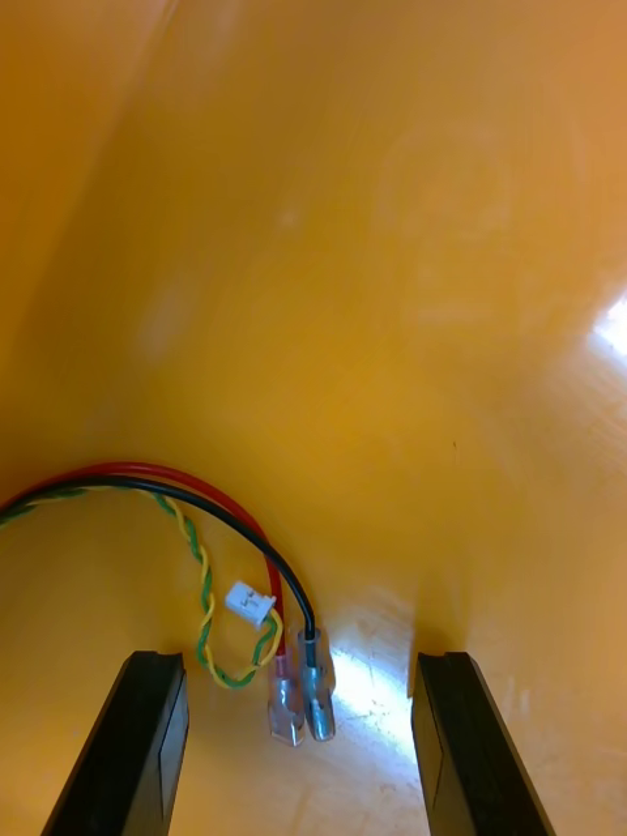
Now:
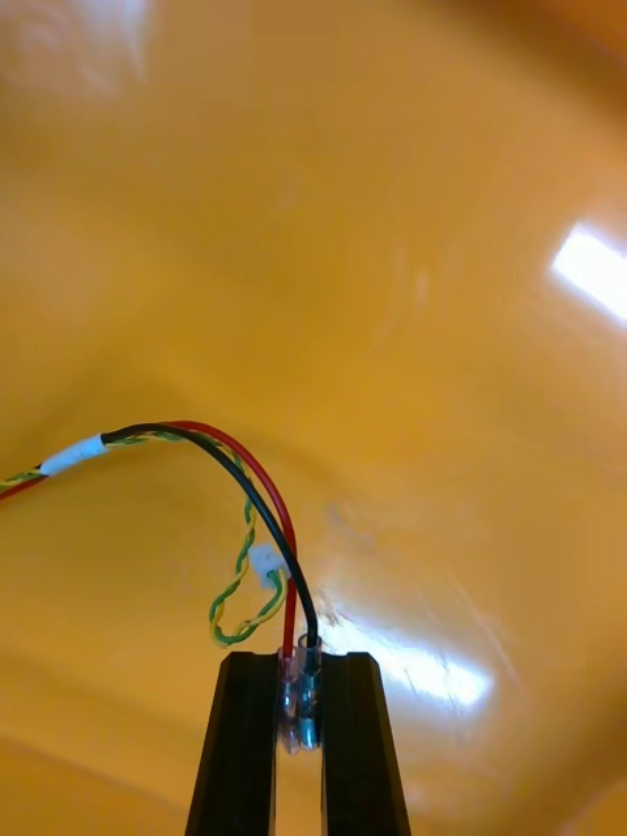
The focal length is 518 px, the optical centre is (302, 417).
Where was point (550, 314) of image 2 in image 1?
out of view
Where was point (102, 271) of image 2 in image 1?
[436, 482]
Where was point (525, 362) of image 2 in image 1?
out of view
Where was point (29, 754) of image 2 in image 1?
out of view
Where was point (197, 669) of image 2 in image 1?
out of view
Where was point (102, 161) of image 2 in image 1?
[485, 350]
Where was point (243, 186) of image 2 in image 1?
out of view
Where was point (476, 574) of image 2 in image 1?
out of view
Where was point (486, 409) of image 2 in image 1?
out of view
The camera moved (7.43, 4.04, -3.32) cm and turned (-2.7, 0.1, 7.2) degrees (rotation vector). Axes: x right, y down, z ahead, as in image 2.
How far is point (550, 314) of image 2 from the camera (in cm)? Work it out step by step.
In image 1: out of view, so can't triangulate
Depth by eye: about 12.7 cm
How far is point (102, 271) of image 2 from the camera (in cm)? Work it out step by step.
In image 1: (436, 482)
Lens distortion: small
Without the rotation = (436, 482) rotated by (2.7, -0.1, -7.2) degrees = (440, 440)
Shift in x = 440 - 102 = 338 px
Pixels from centre = 440 - 302 = 138 px
Depth = (focal length * move right - pixels from centre * move ahead) / shift = (518 * 7.43 - 138 * (-3.32)) / 338 = (3848.74 - (-458.16)) / 338 = 4306.9 / 338 = 12.7 cm
